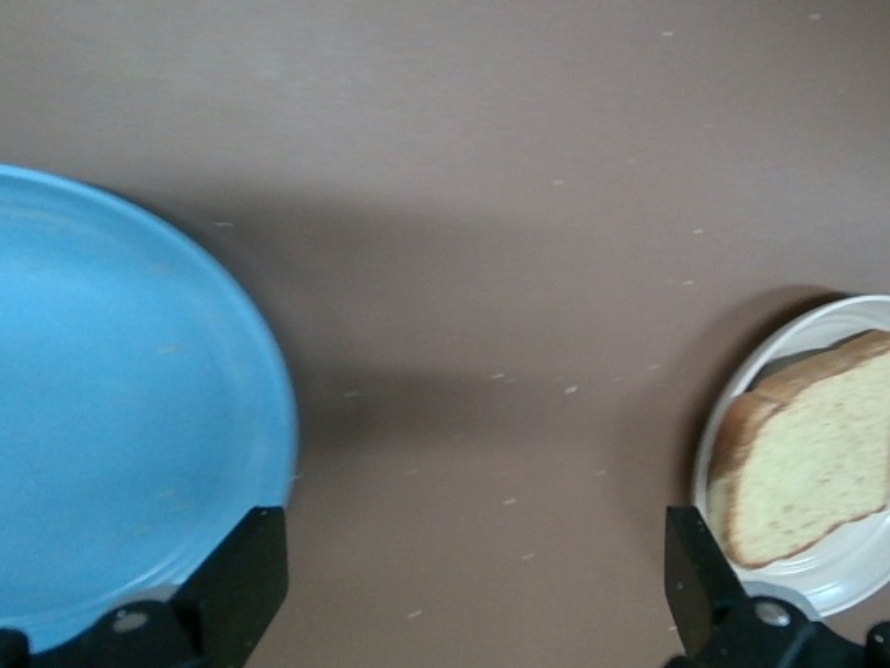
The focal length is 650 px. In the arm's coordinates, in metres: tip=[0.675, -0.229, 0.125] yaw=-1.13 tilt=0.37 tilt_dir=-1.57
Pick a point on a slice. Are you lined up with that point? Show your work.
Slice: pixel (806, 442)
Going straight down, the gripper lands at: (394, 351)
Offset right in the image ≈ 0.201 m
Offset up in the image ≈ -0.066 m
Image right, in the arm's axes = (cos(yaw), sin(yaw)) = (cos(-1.13), sin(-1.13)) = (0.427, -0.904)
Image up, in the arm's axes = (-sin(yaw), cos(yaw)) = (0.904, 0.427)
Move = offset right × image right + offset up × image up = 0.201 × (0.427, -0.904) + (-0.066) × (0.904, 0.427) = (0.026, -0.210) m
Target = tip + move = (0.675, -0.229) + (0.026, -0.210) = (0.701, -0.439) m
Distance to move = √(0.026² + (-0.210)²) = 0.212 m
Lined up (within 0.02 m)? 0.212 ≥ 0.02, so no
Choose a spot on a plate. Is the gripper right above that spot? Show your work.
Plate: pixel (138, 409)
Going straight down, the gripper lands at: (394, 351)
Offset right in the image ≈ -0.100 m
Offset up in the image ≈ -0.007 m
Image right, in the arm's axes = (cos(yaw), sin(yaw)) = (cos(-1.13), sin(-1.13)) = (0.427, -0.904)
Image up, in the arm's axes = (-sin(yaw), cos(yaw)) = (0.904, 0.427)
Move = offset right × image right + offset up × image up = -0.100 × (0.427, -0.904) + (-0.007) × (0.904, 0.427) = (-0.049, 0.087) m
Target = tip + move = (0.675, -0.229) + (-0.049, 0.087) = (0.626, -0.142) m
Distance to move = √((-0.049)² + 0.087²) = 0.100 m
Lined up (within 0.02 m)? 0.100 ≥ 0.02, so no
